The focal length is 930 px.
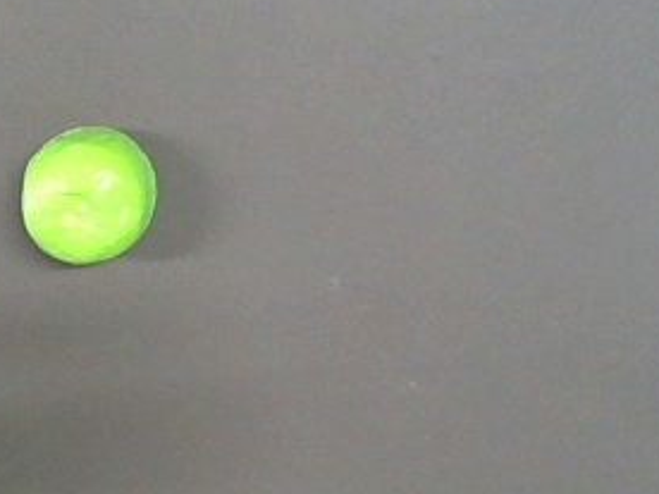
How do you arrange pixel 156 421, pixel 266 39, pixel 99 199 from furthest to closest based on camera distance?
pixel 156 421, pixel 266 39, pixel 99 199

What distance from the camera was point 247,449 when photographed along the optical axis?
0.60 m

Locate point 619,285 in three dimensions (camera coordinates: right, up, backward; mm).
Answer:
(180, -25, -610)

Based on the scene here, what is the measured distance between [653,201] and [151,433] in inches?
13.60

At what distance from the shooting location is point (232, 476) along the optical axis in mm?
601

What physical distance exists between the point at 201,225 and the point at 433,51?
0.563 feet

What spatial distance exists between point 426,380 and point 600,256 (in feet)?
0.43

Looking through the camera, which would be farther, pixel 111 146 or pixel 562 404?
pixel 562 404

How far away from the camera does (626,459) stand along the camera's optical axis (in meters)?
0.64

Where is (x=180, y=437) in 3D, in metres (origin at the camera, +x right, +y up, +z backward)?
(-0.097, -0.124, -0.591)

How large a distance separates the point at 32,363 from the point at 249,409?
142 mm

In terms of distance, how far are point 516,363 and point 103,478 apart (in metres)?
0.28

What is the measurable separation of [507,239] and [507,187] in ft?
0.11

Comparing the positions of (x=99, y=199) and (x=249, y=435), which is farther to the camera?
(x=249, y=435)

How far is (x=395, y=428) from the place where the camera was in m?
0.61

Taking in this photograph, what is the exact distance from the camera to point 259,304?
578 mm

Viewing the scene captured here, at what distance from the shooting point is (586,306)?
60.9 centimetres

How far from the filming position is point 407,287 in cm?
58.9

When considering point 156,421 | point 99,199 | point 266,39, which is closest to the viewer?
point 99,199

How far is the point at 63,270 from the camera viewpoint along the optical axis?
55.5 cm

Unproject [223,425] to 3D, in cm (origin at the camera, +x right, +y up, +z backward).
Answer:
(-6.9, -11.6, -59.3)

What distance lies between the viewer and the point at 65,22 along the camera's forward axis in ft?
1.72
